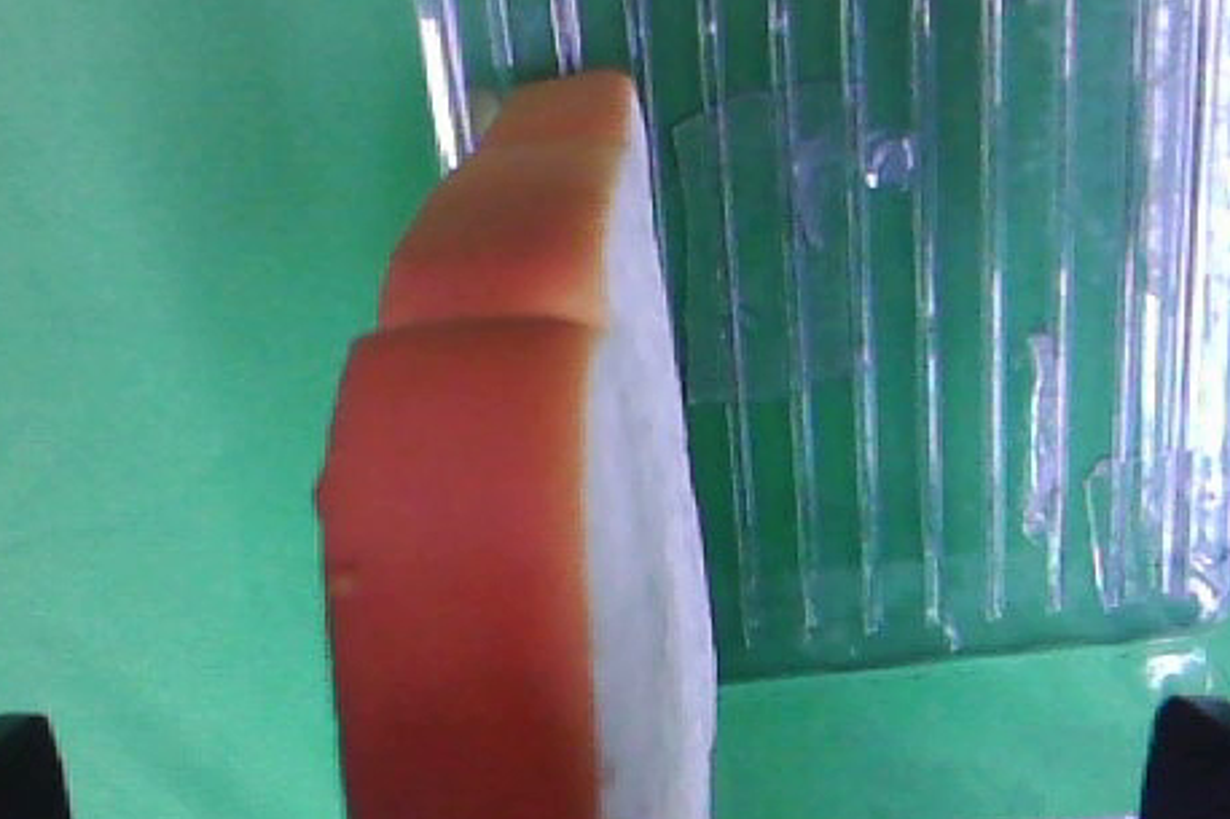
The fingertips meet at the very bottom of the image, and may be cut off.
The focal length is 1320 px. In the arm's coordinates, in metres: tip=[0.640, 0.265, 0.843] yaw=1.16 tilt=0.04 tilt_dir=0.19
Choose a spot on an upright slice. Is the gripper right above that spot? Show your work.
Upright slice: pixel (554, 753)
Going straight down, the gripper lands at: (603, 799)
Error right in the image ≈ -0.004 m
Error up in the image ≈ 0.020 m
Image right, in the arm's axes = (cos(yaw), sin(yaw)) = (cos(1.16), sin(1.16)) = (0.399, 0.917)
Image up, in the arm's axes = (-sin(yaw), cos(yaw)) = (-0.917, 0.399)
Move = error right × image right + error up × image up = -0.004 × (0.399, 0.917) + 0.020 × (-0.917, 0.399) = (-0.020, 0.004) m
Target = tip + move = (0.640, 0.265) + (-0.020, 0.004) = (0.620, 0.269) m
Distance to move = √((-0.020)² + 0.004²) = 0.02040 m
Lined up (within 0.02 m)? 0.02040 ≥ 0.02, so no
